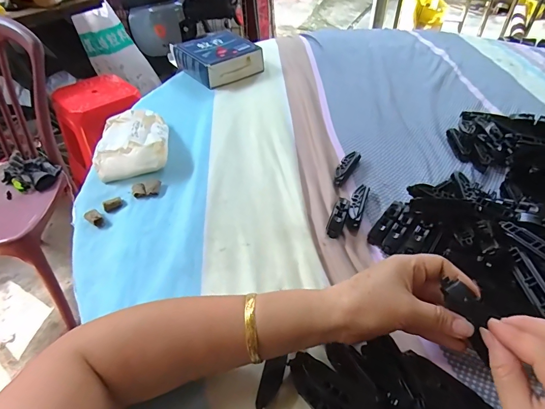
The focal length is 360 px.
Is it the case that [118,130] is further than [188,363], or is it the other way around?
[118,130]

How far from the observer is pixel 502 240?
38.1cm

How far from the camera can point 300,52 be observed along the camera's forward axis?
866mm

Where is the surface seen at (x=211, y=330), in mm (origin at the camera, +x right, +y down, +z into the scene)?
(-47, 98, 281)

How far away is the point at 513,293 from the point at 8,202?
1366 mm

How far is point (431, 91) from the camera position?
0.734 meters

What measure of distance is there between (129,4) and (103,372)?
98.35 inches

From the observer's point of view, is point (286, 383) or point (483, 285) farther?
point (483, 285)

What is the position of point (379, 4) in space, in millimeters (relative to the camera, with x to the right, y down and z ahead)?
(700, -1305, 2356)

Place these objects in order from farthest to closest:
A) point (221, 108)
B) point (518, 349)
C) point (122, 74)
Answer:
point (122, 74)
point (221, 108)
point (518, 349)

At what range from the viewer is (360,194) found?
0.482 meters

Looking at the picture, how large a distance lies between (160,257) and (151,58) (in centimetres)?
226.3

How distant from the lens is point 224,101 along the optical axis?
0.702m

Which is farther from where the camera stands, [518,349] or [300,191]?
[300,191]

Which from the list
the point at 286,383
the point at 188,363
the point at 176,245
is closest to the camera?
the point at 188,363

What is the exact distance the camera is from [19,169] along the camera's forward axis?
3.805ft

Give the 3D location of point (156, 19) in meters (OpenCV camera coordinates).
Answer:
(-0.709, -1.137, 2.210)

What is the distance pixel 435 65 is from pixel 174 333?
0.816m

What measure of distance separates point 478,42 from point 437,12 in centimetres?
160.3

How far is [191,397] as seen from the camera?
0.306m

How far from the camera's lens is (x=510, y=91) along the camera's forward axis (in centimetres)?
74.3

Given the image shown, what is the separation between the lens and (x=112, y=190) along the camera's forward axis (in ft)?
1.706

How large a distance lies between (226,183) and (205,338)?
0.899 ft
